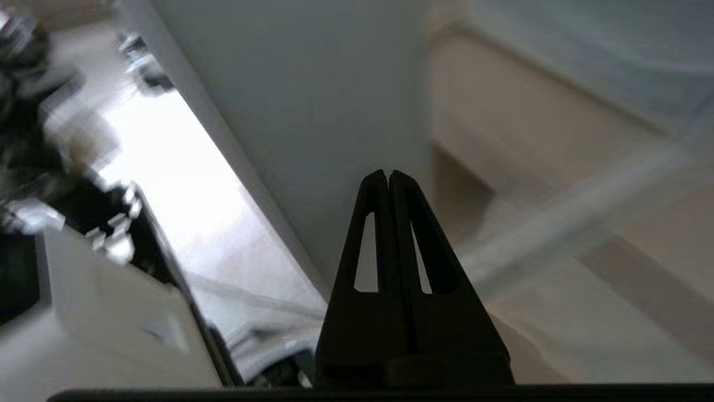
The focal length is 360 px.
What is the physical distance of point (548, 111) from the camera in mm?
462

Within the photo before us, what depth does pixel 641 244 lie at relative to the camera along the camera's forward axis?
0.347 m

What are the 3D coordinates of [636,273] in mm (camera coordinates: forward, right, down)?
(368, 281, 75)

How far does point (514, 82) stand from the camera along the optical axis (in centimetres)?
50.8

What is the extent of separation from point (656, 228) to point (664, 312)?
90 mm

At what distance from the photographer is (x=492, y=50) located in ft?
1.820

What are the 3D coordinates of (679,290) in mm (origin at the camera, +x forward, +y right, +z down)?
(332, 292, 82)

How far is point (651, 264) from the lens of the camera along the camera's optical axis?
34.3cm

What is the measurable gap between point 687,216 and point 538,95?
220 mm

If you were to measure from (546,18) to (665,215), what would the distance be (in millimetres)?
304

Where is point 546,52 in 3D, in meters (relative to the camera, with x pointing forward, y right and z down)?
(0.474, 0.244, -0.193)

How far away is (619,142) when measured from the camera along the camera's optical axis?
1.334 ft

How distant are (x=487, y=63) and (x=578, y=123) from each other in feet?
0.556

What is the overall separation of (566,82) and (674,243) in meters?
0.239

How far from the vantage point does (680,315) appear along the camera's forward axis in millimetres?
350

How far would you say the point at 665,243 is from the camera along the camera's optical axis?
34.2 cm

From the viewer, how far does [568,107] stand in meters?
0.456
